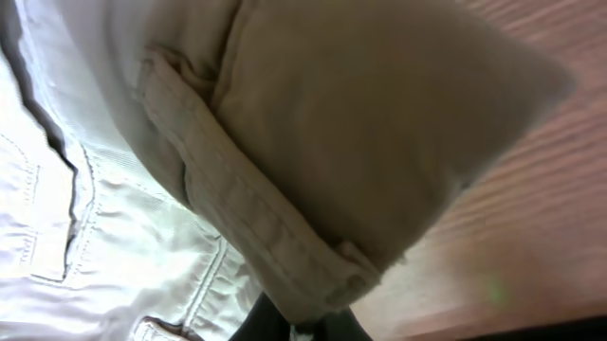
Q: Check whether the distance from the camera to the spot at 518,172 is below 26 cm. True or false?
A: True
Q: How far off is the spot at 85,326 from the spot at 482,252? I need it in centimeters. Roughly is fine.
A: 34
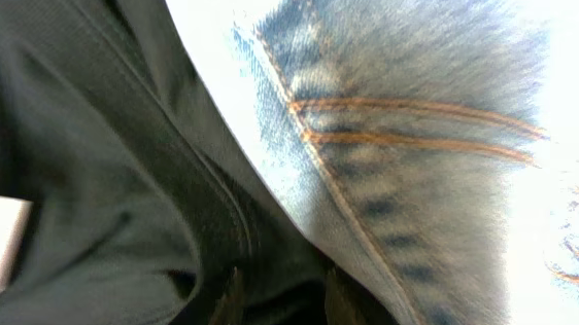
Q: Check whether the distance from the camera to the spot at 461,62 is below 3.9 cm. True or false?
A: False
Q: How far off is the spot at 433,118 from the spot at 537,265? I need it in centimeters. Roughly is fine.
A: 5
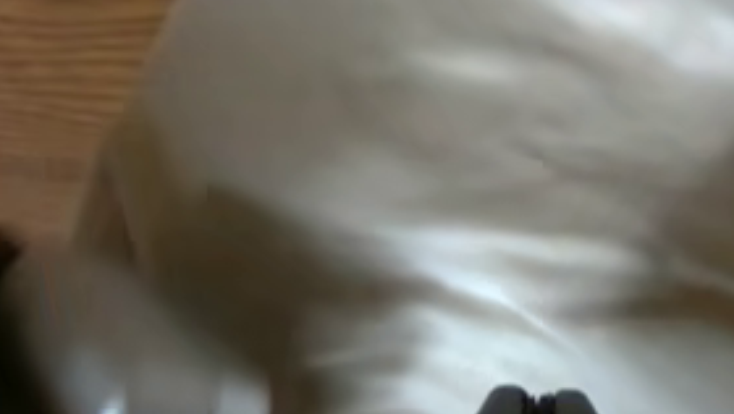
Q: Check whether the distance from the camera to the spot at 698,271 is below 7.8 cm. True or false?
A: False
Q: How far off is the spot at 35,24 from the spot at 601,150? I need it in centimeters. Roughly is fine.
A: 20
